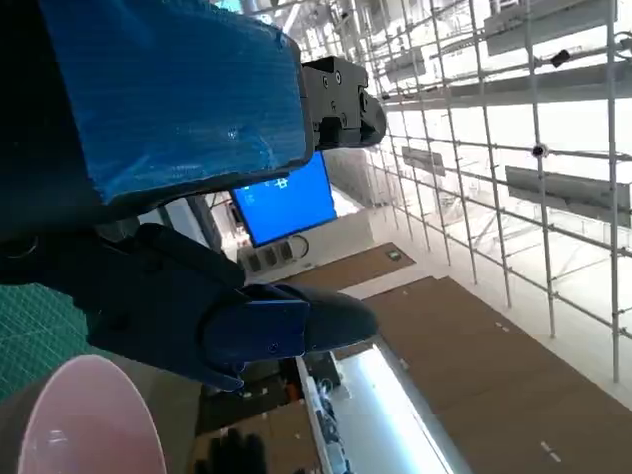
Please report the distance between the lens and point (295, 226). ~1.53 meters.
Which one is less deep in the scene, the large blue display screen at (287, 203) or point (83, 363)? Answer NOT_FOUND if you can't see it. Point (83, 363).
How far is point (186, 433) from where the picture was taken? ~2.39 meters.
